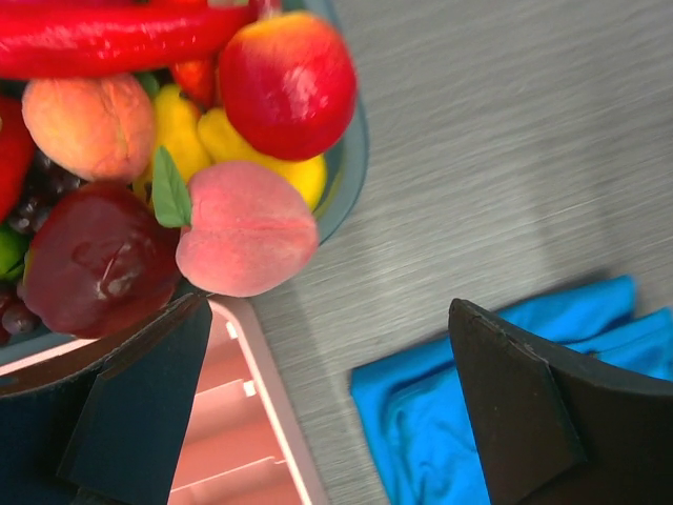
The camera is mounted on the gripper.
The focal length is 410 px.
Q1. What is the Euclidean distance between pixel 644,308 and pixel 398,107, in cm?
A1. approx. 26.8 cm

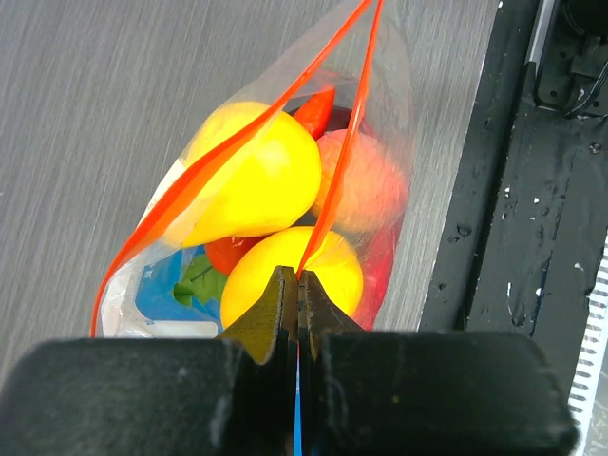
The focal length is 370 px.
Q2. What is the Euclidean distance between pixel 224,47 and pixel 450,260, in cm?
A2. approx. 31.2 cm

